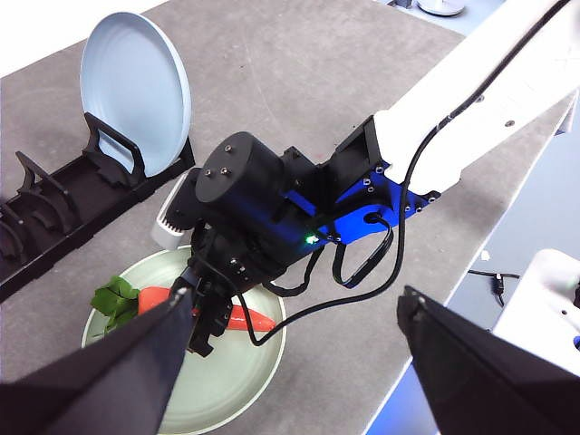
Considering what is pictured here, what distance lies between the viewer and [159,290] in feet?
1.42

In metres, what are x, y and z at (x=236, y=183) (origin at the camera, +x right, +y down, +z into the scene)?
(-0.039, -0.023, 0.267)

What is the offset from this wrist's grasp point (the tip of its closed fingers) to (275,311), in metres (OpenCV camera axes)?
(-0.024, 0.075, 0.318)

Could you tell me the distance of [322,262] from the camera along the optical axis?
491 mm

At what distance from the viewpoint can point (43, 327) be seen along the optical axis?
0.44 meters

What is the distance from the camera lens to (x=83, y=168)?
22.22 inches

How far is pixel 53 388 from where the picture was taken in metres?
0.07

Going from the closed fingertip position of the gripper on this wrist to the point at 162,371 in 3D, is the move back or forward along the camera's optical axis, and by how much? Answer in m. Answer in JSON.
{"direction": "back", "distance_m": 0.026}

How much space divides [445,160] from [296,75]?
0.50 metres

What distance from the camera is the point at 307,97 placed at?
679mm

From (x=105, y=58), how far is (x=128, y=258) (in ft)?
0.86

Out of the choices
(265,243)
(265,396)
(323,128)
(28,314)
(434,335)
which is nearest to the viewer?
(434,335)

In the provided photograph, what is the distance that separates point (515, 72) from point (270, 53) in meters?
0.60

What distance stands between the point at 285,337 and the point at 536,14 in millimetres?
348

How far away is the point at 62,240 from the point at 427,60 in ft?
2.15

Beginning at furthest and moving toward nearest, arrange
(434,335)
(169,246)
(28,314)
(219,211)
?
(28,314) → (169,246) → (219,211) → (434,335)

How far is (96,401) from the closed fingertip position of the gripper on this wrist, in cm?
6.6

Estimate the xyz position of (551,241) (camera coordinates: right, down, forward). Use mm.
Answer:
(868, 80, 1410)

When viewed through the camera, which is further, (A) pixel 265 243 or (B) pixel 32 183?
(B) pixel 32 183

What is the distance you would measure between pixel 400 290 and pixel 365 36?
54.2 cm

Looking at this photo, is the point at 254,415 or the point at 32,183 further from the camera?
the point at 32,183

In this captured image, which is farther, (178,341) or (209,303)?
(209,303)

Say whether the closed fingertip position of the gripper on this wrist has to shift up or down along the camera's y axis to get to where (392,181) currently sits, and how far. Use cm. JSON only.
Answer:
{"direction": "up", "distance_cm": 5.1}

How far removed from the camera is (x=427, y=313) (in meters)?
0.11

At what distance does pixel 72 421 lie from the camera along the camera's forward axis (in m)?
0.07

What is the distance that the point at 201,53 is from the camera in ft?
2.46

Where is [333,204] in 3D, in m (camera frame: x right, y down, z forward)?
(0.026, -0.010, 0.299)
